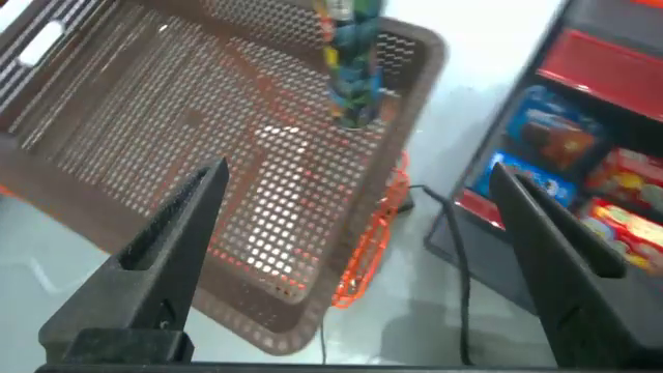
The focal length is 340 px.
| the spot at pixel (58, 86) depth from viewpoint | 47.6 cm |
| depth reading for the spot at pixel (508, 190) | 11.3 cm |
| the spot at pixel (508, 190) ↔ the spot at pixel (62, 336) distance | 12.3 cm |
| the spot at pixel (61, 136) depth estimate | 46.2 cm |
